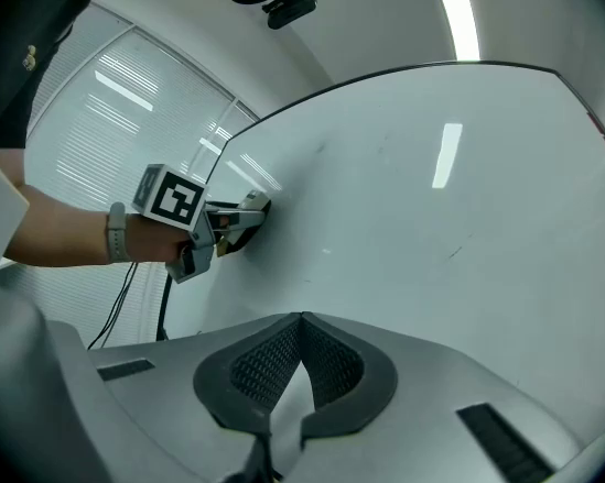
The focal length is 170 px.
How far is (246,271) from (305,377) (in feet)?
0.713

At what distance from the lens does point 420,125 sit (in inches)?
7.70

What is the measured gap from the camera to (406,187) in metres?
0.195

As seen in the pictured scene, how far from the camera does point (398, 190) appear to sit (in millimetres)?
201

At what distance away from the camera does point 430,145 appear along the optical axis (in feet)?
0.598

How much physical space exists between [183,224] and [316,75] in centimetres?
239.8

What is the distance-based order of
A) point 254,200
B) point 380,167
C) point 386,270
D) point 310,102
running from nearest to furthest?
point 386,270, point 380,167, point 254,200, point 310,102

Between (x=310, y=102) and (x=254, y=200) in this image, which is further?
(x=310, y=102)

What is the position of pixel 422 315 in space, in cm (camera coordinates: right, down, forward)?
(12.8, 8.3, 15.0)

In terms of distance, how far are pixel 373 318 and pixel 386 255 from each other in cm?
7.7

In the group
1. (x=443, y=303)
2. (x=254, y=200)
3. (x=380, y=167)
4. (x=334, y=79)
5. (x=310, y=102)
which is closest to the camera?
(x=443, y=303)

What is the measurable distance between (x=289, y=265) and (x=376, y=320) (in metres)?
0.154

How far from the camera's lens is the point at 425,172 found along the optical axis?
182 mm

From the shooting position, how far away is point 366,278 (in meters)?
0.199

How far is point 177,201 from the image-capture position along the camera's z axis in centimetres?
18.0

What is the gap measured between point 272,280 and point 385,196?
0.223 metres

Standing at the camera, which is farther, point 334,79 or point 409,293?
point 334,79

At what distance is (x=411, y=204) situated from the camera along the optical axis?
187 mm

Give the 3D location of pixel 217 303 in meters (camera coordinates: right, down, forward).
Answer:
(-0.196, 0.145, 0.355)

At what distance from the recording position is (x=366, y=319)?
0.184m

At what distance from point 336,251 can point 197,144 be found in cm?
128.9

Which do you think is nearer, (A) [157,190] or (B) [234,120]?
(A) [157,190]

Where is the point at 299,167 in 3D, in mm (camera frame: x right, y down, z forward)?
(-8, -156, 330)
